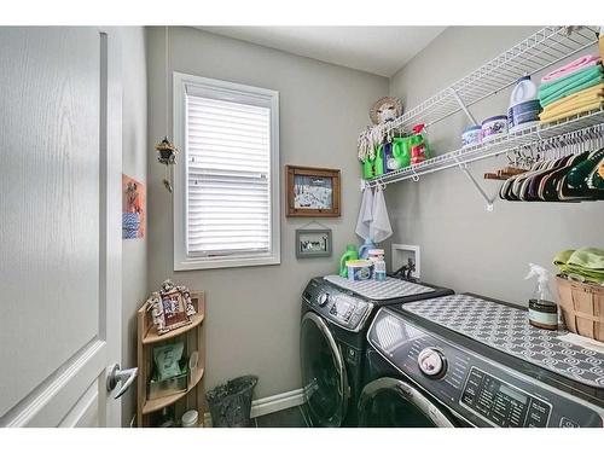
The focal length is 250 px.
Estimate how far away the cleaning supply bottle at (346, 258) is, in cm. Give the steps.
Edges: (355, 247), (339, 275)
Actual size ~ 24.9 cm
Size in the image = sqrt((355 - 339)**2 + (275 - 247)**2) = 32 px
Distance from the camera = focal length * actual size / size in the image = 250 * 24.9 / 32 = 194.5 cm
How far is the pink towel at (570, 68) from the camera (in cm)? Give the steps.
Edges: (541, 79), (598, 57)
Actual size ~ 20.1 cm
Size in the image = sqrt((598 - 541)**2 + (79 - 57)**2) = 61 px
Distance from the camera = focal length * actual size / size in the image = 250 * 20.1 / 61 = 82.4 cm
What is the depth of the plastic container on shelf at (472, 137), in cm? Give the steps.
Edges: (471, 125), (471, 145)
Actual size ~ 9.4 cm
Size in the image = 145 - 125 = 20 px
Distance from the camera = focal length * actual size / size in the image = 250 * 9.4 / 20 = 117.5 cm
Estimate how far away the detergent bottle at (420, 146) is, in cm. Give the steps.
Edges: (419, 123), (419, 163)
Actual size ~ 25.9 cm
Size in the image = 163 - 123 = 40 px
Distance from the camera = focal length * actual size / size in the image = 250 * 25.9 / 40 = 161.9 cm
